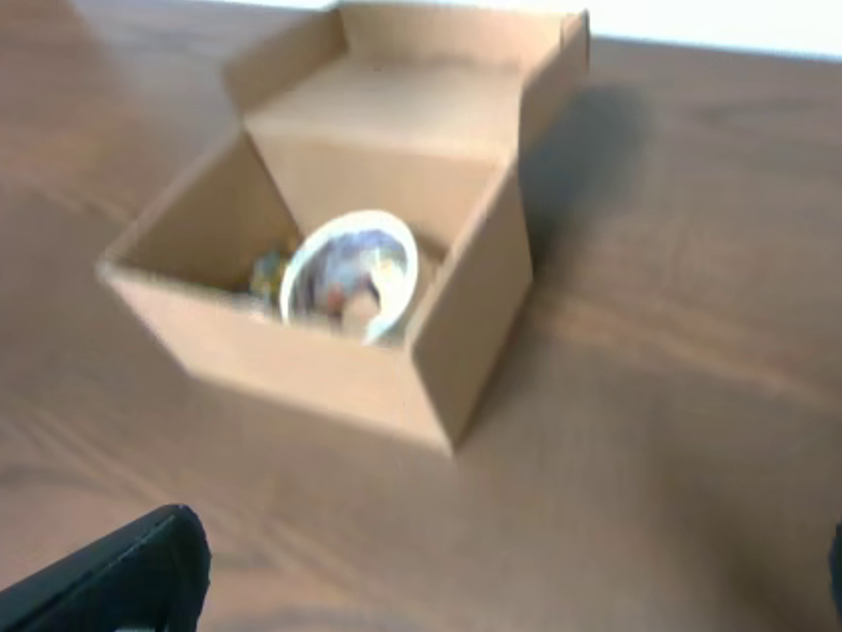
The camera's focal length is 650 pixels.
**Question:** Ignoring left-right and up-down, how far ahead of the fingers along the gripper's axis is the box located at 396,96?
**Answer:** 35.4 cm

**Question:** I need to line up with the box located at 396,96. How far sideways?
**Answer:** left: 7.6 cm

